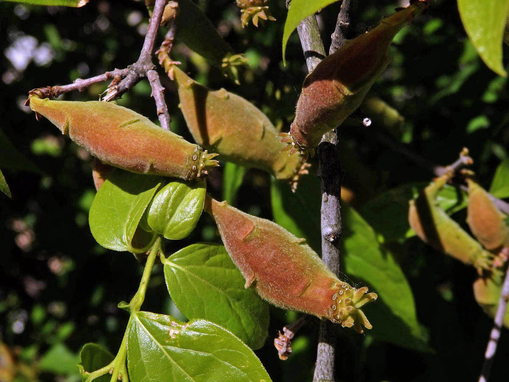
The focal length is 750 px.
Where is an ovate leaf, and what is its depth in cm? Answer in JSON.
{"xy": [216, 292], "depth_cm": 16.1}
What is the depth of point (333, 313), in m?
0.145
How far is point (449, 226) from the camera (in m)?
0.204
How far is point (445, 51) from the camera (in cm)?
26.7
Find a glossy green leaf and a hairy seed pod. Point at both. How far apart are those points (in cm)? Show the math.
Glossy green leaf: pixel (356, 262), depth: about 20.0 cm
Hairy seed pod: pixel (124, 138), depth: about 15.3 cm
Difference across the image: about 6.1 cm
Depth difference = 20.0 - 15.3 = 4.7 cm
Total distance = sqrt(difference across the image^2 + depth difference^2) = sqrt(6.1^2 + 4.7^2) = 7.7 cm
